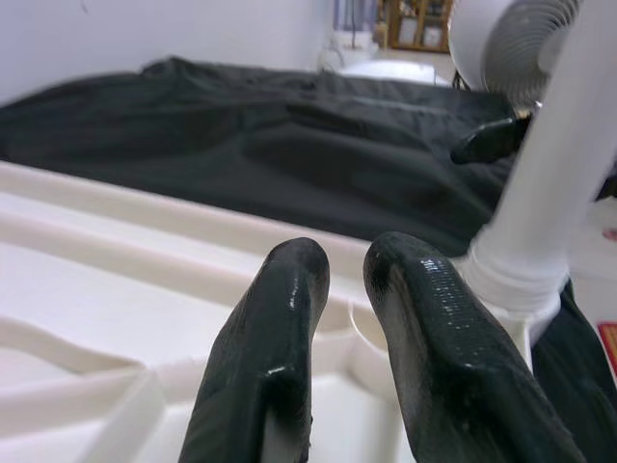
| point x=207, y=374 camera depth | 6 centimeters |
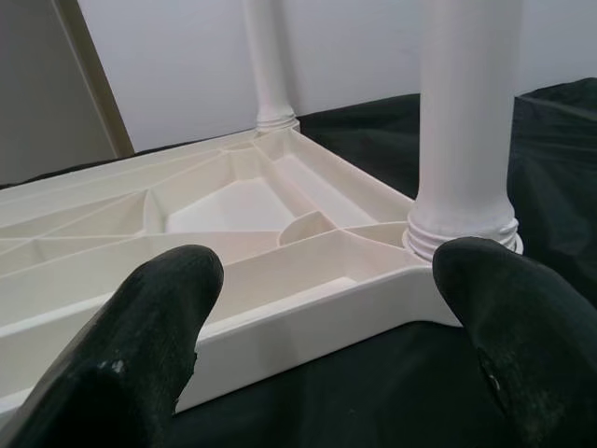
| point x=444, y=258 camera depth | 9 centimeters |
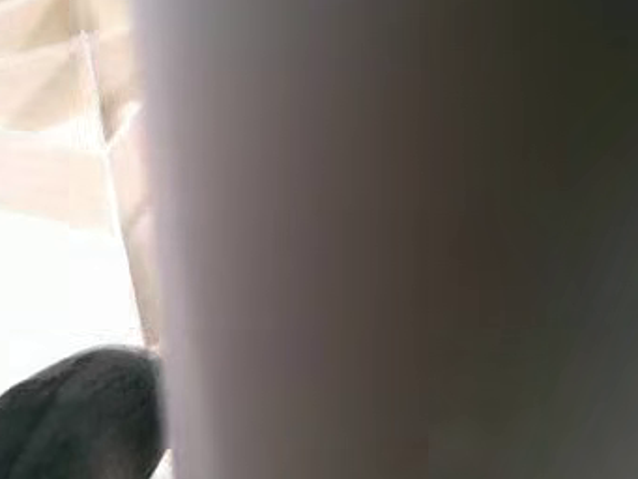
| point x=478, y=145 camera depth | 4 centimeters |
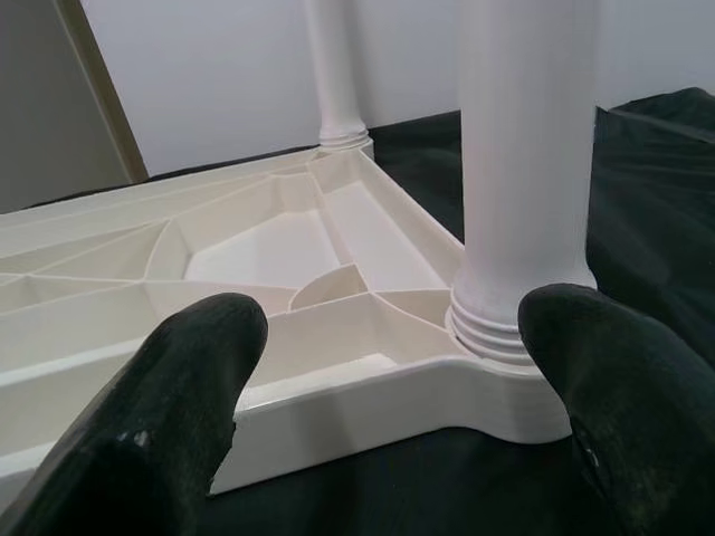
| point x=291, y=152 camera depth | 54 centimeters |
